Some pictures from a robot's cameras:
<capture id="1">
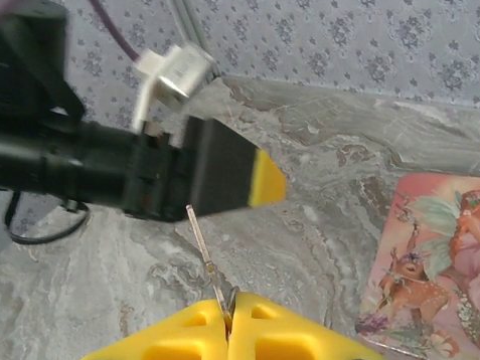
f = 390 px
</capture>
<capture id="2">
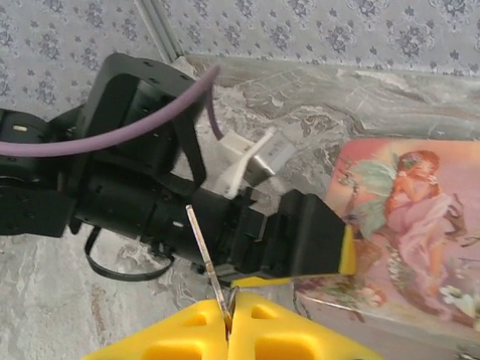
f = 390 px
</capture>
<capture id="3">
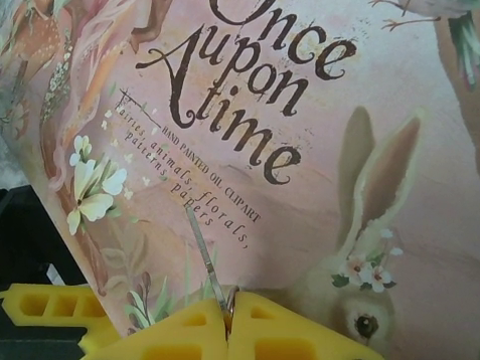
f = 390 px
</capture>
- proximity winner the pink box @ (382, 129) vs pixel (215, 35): the pink box @ (382, 129)
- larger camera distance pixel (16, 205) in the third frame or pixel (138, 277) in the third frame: pixel (16, 205) in the third frame
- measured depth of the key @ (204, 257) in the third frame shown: 113 mm
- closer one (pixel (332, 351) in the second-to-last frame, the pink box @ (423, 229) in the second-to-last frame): pixel (332, 351) in the second-to-last frame
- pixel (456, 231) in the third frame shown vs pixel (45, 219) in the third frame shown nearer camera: pixel (456, 231) in the third frame shown
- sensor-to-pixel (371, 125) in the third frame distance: 94 mm
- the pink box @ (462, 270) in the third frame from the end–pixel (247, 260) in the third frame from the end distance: 243 mm
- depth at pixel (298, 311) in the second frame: 383 mm
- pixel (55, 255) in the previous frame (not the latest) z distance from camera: 548 mm
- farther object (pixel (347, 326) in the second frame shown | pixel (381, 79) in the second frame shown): pixel (381, 79) in the second frame shown
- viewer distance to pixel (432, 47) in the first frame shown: 559 mm
